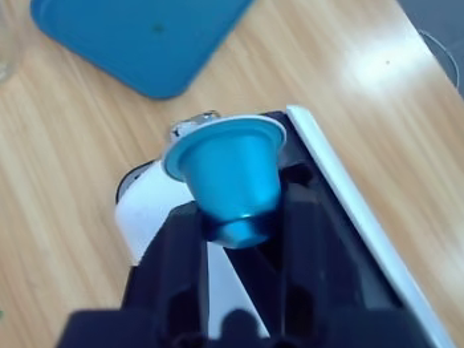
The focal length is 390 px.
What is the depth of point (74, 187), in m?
0.345
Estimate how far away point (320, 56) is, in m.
0.435
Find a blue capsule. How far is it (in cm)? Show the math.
Position in the image: (226, 178)
Endpoints: (224, 118), (224, 246)
Apparent span = 246 − 118 = 128 px
True span ≈ 3.7 cm
Distance from the camera = focal length × true span ÷ apparent span = 390 × 3.7 ÷ 128 = 11.3 cm
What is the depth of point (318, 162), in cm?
15.4
